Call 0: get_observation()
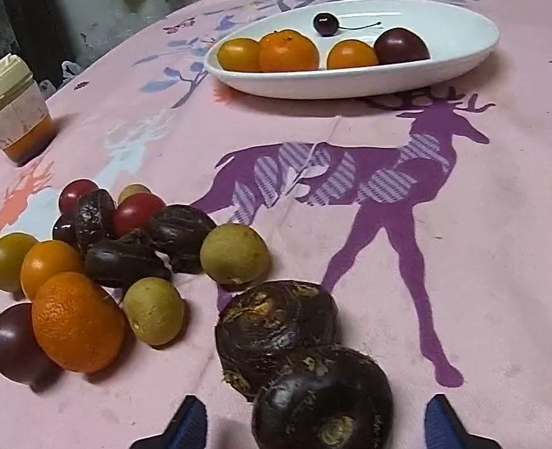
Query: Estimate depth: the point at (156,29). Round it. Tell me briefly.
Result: Somewhere near 65 centimeters.
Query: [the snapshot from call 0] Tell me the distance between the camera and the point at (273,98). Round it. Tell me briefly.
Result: Somewhere near 30 centimeters.
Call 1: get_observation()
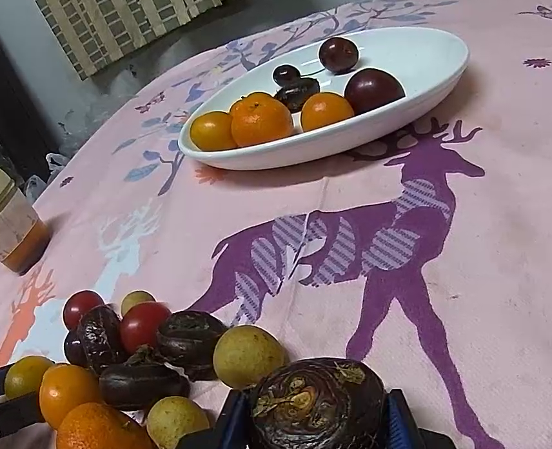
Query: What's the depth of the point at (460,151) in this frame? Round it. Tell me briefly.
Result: Depth: 22 centimeters.
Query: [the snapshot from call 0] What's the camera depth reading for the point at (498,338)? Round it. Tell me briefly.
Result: That's 12 centimeters.
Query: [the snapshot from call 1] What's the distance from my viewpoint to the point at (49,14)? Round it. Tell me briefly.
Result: Close to 109 centimeters.
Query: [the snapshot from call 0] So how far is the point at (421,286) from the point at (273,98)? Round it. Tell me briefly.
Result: Estimated: 20 centimeters.
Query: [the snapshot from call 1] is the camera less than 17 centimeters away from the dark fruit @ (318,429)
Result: yes
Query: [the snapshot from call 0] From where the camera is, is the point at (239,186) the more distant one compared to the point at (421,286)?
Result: yes
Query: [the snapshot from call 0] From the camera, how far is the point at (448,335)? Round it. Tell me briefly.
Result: Depth: 13 centimeters.
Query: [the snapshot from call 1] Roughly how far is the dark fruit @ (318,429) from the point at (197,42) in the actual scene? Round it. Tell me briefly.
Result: The distance is about 128 centimeters.
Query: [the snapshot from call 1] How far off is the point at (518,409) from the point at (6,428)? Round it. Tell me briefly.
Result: It's about 24 centimeters.
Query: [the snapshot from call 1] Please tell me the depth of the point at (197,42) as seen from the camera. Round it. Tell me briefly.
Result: 117 centimeters.
